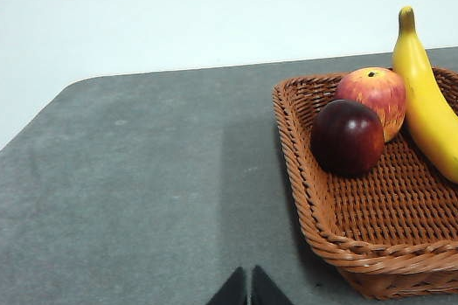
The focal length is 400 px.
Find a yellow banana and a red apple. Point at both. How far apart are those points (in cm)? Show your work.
Yellow banana: pixel (435, 116), depth ≈ 35.5 cm
Red apple: pixel (375, 96), depth ≈ 36.3 cm
Gap across the image ≈ 5.5 cm
Depth gap = 36.3 - 35.5 = 0.8 cm
Straight-line distance = sqrt(gap across the image^2 + depth gap^2) = sqrt(5.5^2 + 0.8^2) = 5.6 cm
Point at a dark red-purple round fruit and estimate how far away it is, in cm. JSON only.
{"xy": [347, 136], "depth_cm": 32.8}
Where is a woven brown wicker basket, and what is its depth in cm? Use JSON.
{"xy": [400, 235], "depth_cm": 29.1}
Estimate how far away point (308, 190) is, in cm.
25.2
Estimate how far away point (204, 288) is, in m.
0.28
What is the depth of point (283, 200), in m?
0.35
